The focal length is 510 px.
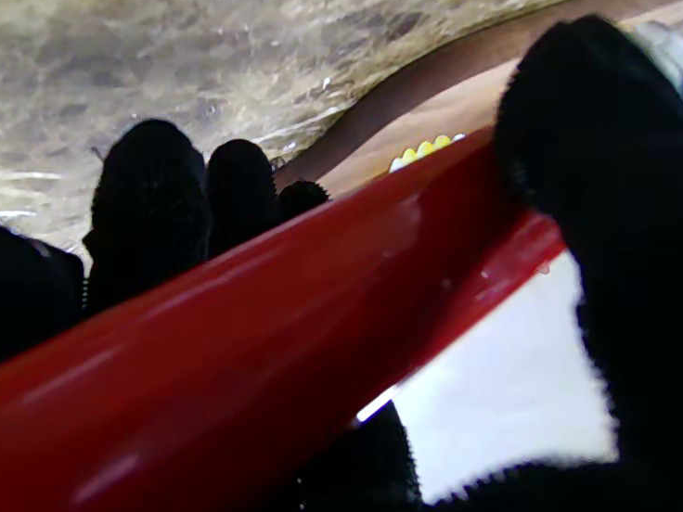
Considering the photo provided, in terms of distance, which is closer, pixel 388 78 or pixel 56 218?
pixel 56 218

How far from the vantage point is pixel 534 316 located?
2.708ft

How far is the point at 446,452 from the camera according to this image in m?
0.728

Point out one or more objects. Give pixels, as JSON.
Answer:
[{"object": "red handle", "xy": [224, 337]}]

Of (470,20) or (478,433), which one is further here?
(478,433)

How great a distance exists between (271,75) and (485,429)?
71.1cm

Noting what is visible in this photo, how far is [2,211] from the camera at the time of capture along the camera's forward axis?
133 mm

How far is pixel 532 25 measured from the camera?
0.193 metres

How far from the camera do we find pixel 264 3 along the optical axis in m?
0.104

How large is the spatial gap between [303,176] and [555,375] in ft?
2.288

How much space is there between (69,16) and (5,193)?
2.74 inches

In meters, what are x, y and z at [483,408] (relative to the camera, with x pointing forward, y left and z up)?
(0.761, -0.187, -0.208)

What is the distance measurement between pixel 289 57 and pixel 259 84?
1.2cm

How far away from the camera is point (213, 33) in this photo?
10.5 centimetres

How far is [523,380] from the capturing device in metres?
0.793

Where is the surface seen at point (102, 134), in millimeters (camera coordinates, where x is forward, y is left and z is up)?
(122, 62, 32)

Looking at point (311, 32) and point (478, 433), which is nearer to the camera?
point (311, 32)

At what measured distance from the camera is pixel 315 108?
0.181m
